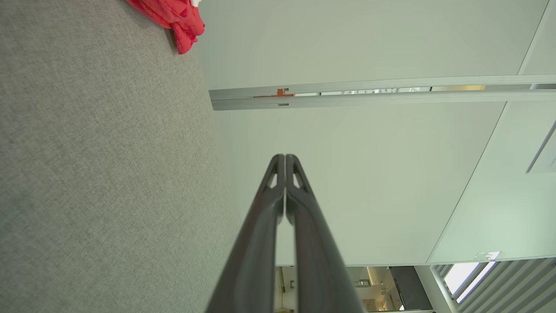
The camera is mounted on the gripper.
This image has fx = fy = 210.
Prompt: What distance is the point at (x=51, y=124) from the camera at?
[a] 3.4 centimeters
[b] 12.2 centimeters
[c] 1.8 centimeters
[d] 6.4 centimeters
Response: b

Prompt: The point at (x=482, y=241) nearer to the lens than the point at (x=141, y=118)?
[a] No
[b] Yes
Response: a

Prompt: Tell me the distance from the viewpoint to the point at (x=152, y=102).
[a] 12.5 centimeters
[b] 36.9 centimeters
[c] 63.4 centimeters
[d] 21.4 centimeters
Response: d

